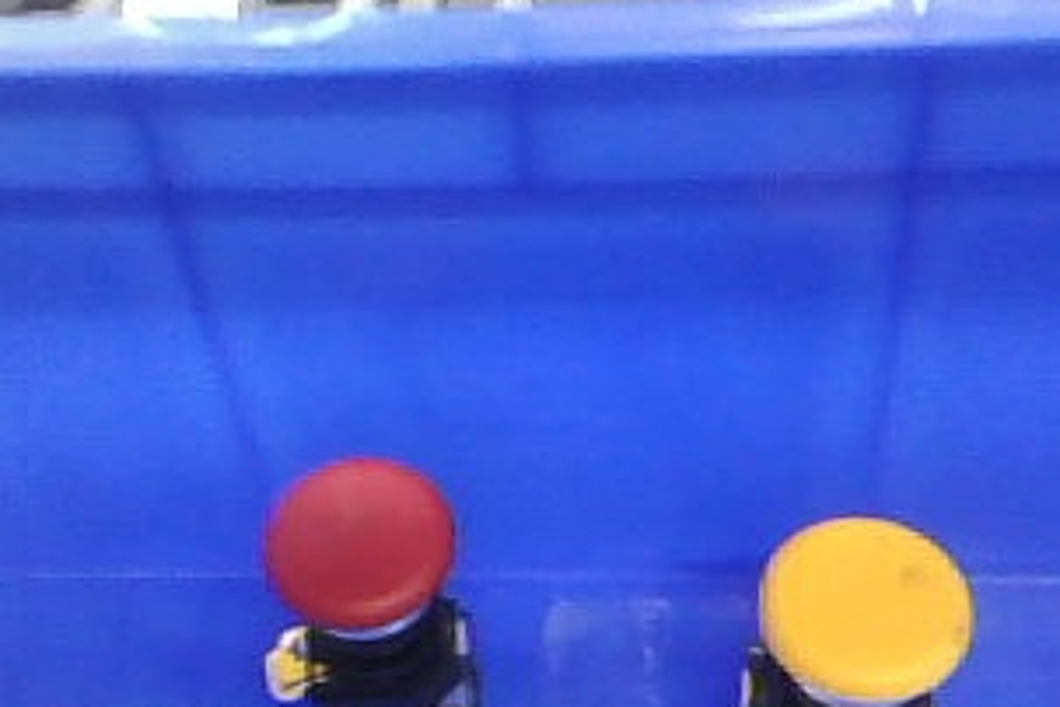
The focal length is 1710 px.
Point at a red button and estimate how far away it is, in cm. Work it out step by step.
Position in the image: (362, 530)
Endpoints: (267, 544), (453, 544)
Size in the image = 453 − 267 = 186 px
Physical size ≈ 3.6 cm
Distance from the camera = focal length × physical size ÷ size in the image = 1710 × 3.6 ÷ 186 = 33.1 cm
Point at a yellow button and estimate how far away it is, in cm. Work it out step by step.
Position in the image: (869, 603)
Endpoints: (760, 610), (970, 610)
Size in the image = 970 − 760 = 210 px
Physical size ≈ 3.7 cm
Distance from the camera = focal length × physical size ÷ size in the image = 1710 × 3.7 ÷ 210 = 30.1 cm
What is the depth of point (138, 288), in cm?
33.6
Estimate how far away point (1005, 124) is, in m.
0.290
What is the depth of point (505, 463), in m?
0.371
